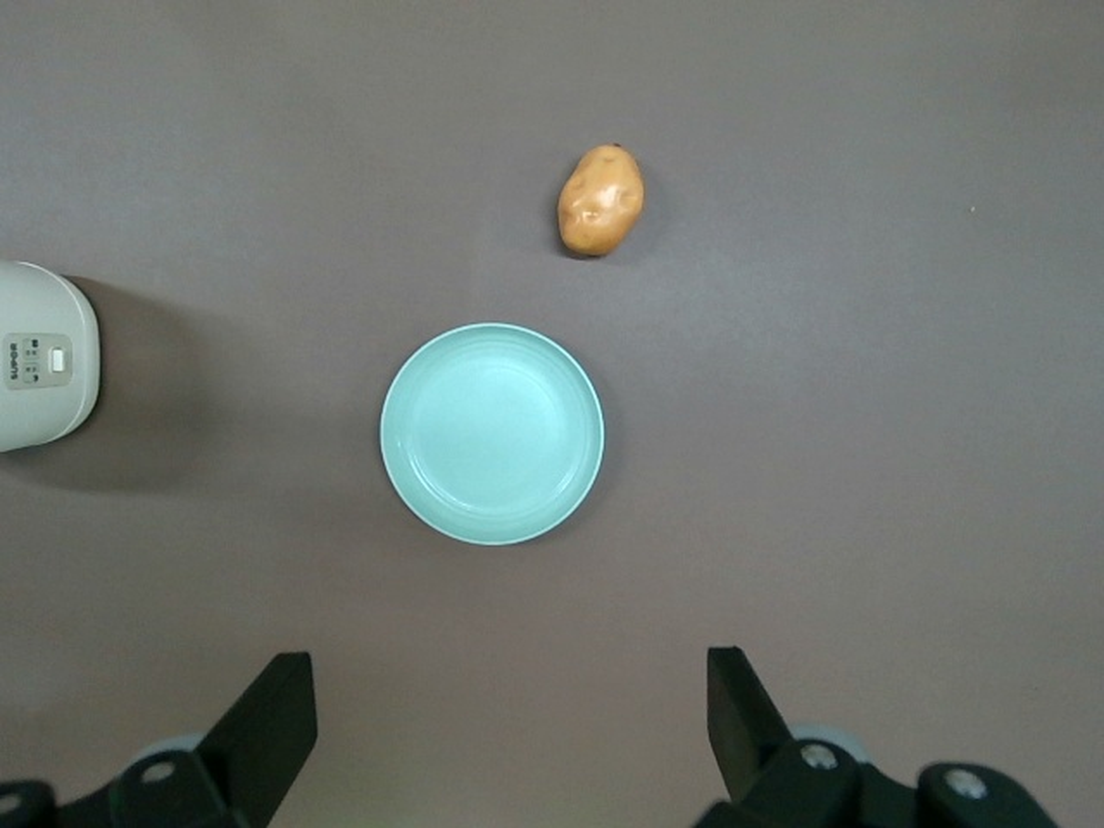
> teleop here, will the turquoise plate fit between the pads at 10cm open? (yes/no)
no
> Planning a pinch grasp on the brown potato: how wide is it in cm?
6.4
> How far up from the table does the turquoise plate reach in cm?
1.8
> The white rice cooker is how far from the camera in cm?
52.9
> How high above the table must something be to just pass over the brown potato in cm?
5.0
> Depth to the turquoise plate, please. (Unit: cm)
60.3
